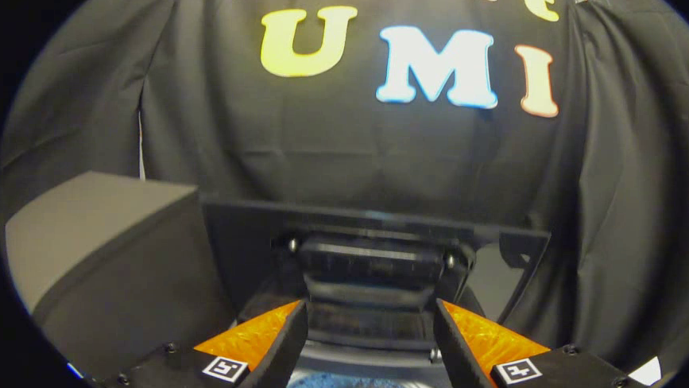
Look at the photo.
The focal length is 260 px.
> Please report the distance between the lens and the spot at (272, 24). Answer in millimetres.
From where the picture was taken, the spot at (272, 24) is about 696 mm away.
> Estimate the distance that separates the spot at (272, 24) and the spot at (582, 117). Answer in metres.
The actual distance between the spot at (272, 24) and the spot at (582, 117) is close to 1.10 m.
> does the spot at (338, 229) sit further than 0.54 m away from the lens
nope
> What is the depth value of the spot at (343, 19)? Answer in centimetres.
Seen from the camera, the spot at (343, 19) lies at a depth of 66 cm.
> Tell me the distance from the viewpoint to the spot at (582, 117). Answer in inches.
Relative to the camera, the spot at (582, 117) sits at a depth of 21 in.
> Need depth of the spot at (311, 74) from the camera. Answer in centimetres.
Along the camera's viewing axis, the spot at (311, 74) is 73 cm out.
